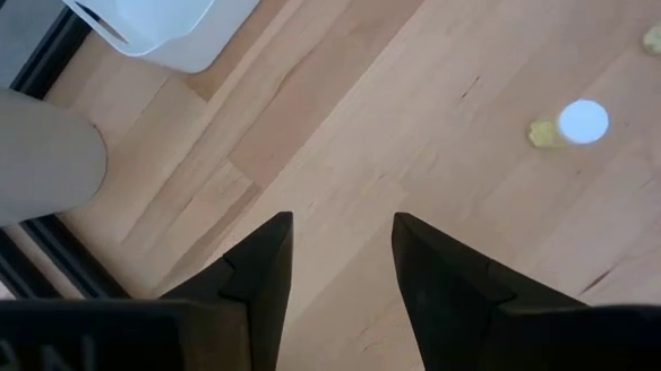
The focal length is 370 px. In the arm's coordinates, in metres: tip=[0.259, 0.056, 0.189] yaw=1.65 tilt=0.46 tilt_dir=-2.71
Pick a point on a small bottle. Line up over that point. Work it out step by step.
Small bottle: pixel (578, 127)
Spot straight below the gripper: (362, 212)
Gap right in the picture ≈ 0.134 m
Gap up in the picture ≈ 0.056 m
Picture right, in the arm's axes = (cos(yaw), sin(yaw)) = (cos(1.65), sin(1.65)) = (-0.079, 0.997)
Picture up, in the arm's axes = (-sin(yaw), cos(yaw)) = (-0.997, -0.079)
Move = gap right × picture right + gap up × picture up = 0.134 × (-0.079, 0.997) + 0.056 × (-0.997, -0.079) = (-0.066, 0.129) m
New position = tip + move = (0.259, 0.056) + (-0.066, 0.129) = (0.193, 0.185) m
Length of the move = √((-0.066)² + 0.129²) = 0.145 m
Lined up already (within 0.02 m)? 0.145 ≥ 0.02, so no
